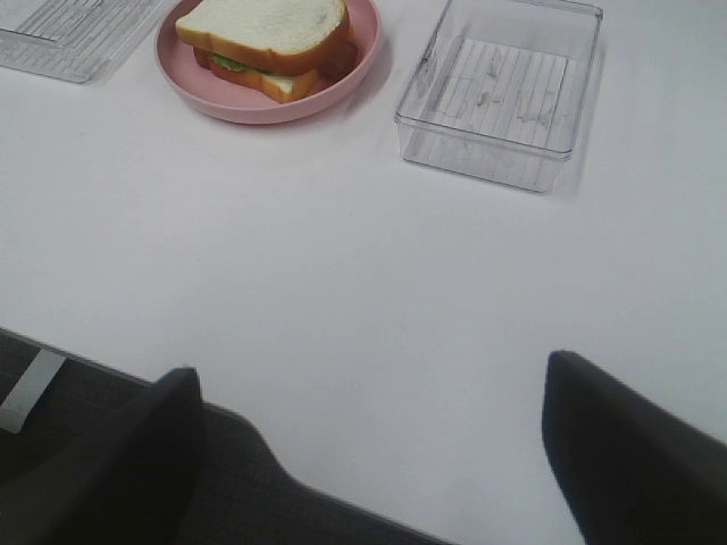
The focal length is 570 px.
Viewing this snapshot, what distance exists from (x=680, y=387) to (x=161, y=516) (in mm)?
348

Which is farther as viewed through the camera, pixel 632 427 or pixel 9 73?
pixel 9 73

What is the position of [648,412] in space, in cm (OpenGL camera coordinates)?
(4.5, -2.6, -9.2)

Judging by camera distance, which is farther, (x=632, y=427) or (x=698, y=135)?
(x=698, y=135)

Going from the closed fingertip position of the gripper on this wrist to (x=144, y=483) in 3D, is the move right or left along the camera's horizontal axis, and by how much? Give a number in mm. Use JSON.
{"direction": "left", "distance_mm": 35}

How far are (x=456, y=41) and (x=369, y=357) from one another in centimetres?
33.6

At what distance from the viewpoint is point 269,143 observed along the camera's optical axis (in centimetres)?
48.2

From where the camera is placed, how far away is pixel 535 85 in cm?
51.3

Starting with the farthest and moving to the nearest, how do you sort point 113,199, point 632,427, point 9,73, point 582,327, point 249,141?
point 9,73, point 249,141, point 113,199, point 582,327, point 632,427

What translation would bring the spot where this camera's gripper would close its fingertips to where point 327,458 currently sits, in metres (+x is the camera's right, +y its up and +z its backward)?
(-0.021, -0.091, -0.217)

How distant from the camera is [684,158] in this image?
0.460 m

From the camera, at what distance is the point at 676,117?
1.596ft

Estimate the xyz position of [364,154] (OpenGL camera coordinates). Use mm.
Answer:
(0, 80, -473)

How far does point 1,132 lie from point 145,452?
0.514 m

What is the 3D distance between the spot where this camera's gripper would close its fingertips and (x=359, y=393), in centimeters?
24.5

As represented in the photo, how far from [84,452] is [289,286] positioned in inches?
12.54

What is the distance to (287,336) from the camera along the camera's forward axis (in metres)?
0.382

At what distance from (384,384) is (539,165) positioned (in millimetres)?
197

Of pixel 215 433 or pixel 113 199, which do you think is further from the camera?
pixel 113 199

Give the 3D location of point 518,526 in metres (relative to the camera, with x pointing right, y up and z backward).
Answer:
(0.085, -0.151, -0.314)

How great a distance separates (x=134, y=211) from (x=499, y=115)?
1.023 ft

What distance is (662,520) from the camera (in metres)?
0.078

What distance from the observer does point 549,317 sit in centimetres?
38.4

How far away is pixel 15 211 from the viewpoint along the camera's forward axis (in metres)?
0.449

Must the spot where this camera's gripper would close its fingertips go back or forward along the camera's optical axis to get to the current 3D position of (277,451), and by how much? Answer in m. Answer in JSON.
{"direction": "forward", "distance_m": 0.219}

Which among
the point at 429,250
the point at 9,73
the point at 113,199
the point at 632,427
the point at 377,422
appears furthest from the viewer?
the point at 9,73

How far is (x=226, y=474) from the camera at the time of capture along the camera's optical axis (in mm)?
338
